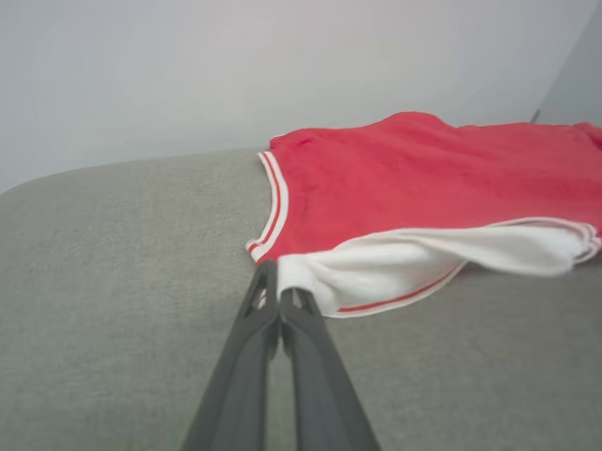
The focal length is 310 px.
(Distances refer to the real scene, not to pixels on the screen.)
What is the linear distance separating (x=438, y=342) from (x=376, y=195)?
137mm

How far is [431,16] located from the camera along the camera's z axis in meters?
0.46

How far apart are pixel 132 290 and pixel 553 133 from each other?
493mm

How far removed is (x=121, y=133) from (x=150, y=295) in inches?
15.01

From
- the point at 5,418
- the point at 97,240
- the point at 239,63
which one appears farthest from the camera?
the point at 239,63

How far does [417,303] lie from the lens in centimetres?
22.2

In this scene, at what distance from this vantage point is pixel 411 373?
0.19 m

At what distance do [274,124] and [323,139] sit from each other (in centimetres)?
19.9

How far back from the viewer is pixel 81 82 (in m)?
0.42

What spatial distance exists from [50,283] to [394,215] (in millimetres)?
289

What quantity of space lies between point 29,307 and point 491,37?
71.0 centimetres

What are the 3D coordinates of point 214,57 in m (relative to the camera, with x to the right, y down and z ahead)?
(-0.127, -0.249, 0.434)

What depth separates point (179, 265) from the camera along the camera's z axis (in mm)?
240

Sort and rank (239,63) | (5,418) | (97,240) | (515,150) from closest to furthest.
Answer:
(5,418) → (97,240) → (515,150) → (239,63)

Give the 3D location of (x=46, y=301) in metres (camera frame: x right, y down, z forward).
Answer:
(-0.195, 0.059, 0.220)

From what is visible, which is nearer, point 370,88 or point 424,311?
point 424,311

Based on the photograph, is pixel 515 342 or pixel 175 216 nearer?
pixel 515 342

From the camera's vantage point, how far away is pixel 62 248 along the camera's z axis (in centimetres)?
25.5

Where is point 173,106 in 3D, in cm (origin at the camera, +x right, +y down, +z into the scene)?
(-20.5, -19.2, 47.2)

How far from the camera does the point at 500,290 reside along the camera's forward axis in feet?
0.75

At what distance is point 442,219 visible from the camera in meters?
0.27

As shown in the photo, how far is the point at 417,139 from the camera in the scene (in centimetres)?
35.8

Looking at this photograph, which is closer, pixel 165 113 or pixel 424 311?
pixel 424 311
